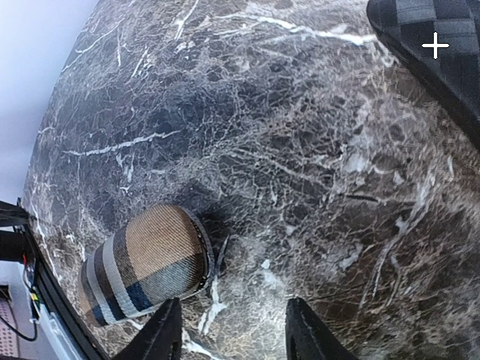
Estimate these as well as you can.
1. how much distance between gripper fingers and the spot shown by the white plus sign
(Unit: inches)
5.9 inches.
